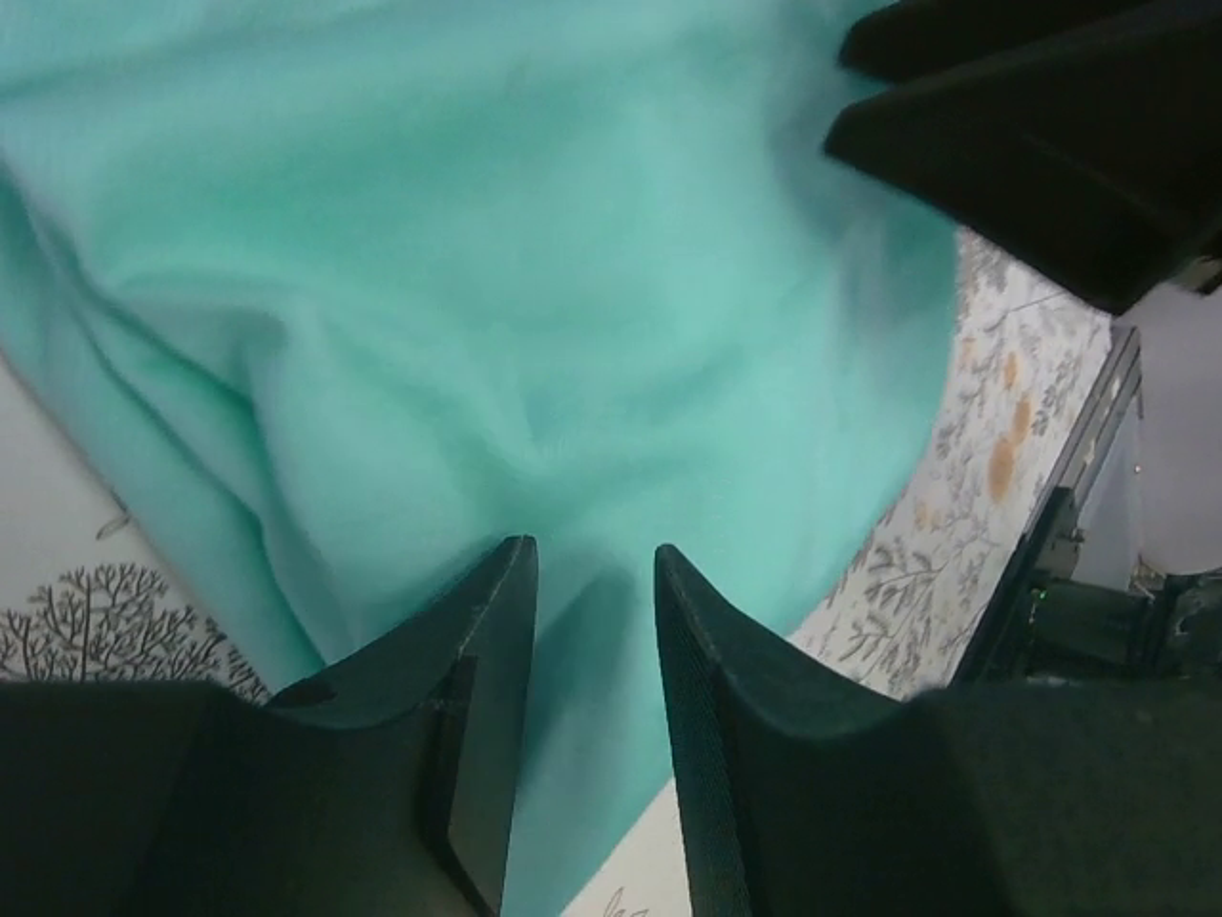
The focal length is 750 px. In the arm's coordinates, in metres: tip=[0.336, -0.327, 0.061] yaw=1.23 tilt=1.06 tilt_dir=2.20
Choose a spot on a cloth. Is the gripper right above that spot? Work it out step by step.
Cloth: at (384, 287)
Where the gripper would land: (556, 549)
Offset right in the picture ≈ -0.033 m
Offset up in the picture ≈ 0.051 m
Picture right, in the arm's axes = (cos(yaw), sin(yaw)) = (cos(1.23), sin(1.23)) = (0.334, 0.942)
Picture up, in the arm's axes = (-sin(yaw), cos(yaw)) = (-0.942, 0.334)
Move = offset right × picture right + offset up × picture up = -0.033 × (0.334, 0.942) + 0.051 × (-0.942, 0.334) = (-0.059, -0.014) m
Target = tip + move = (0.336, -0.327) + (-0.059, -0.014) = (0.277, -0.341) m
Length of the move = √((-0.059)² + (-0.014)²) = 0.061 m
Lined up (within 0.02 m)? 0.061 ≥ 0.02, so no
